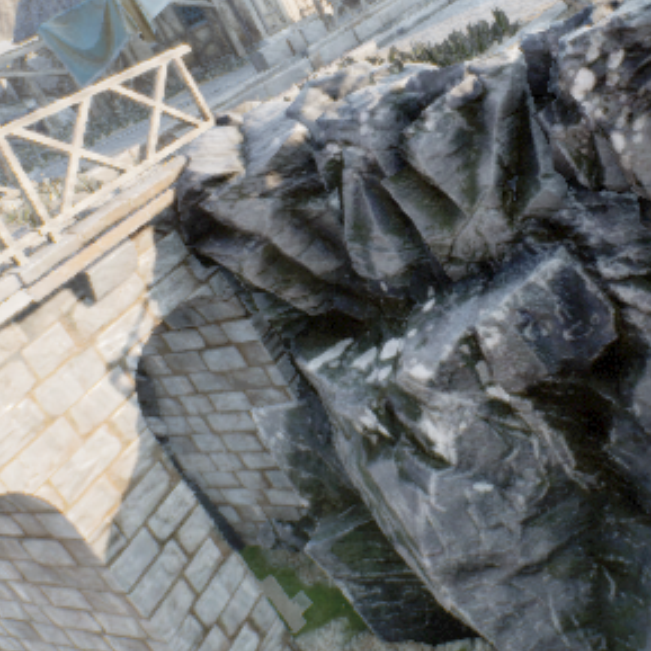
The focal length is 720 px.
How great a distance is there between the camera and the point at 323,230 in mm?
7976

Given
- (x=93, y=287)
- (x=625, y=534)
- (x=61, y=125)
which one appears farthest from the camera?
(x=61, y=125)

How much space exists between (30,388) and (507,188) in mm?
4859

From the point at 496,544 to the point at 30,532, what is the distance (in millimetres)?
4751

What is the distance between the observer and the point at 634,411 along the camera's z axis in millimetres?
6536

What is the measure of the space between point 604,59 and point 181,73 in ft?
18.0

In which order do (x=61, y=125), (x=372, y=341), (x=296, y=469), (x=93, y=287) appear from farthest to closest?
(x=61, y=125)
(x=296, y=469)
(x=372, y=341)
(x=93, y=287)

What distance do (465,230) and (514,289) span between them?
2.43 feet

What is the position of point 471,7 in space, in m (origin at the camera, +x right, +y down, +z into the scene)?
(2.30, -5.04, 10.56)

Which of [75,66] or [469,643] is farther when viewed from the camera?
[75,66]

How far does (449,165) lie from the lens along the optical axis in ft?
21.3

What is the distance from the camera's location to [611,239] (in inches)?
237

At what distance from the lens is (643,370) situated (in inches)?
247

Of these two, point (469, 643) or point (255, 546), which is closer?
point (469, 643)

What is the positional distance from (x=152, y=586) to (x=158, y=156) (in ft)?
14.9

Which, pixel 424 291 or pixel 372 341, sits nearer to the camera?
pixel 424 291

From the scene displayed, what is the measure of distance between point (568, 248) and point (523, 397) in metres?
1.52

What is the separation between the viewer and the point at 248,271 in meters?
8.33

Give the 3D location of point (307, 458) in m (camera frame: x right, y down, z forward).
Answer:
(-0.16, 1.74, 10.75)

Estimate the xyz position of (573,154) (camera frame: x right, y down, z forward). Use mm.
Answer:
(2160, -1484, 5886)

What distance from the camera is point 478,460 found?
741 centimetres

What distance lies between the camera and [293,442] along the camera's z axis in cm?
1070

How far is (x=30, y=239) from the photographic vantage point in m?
7.33
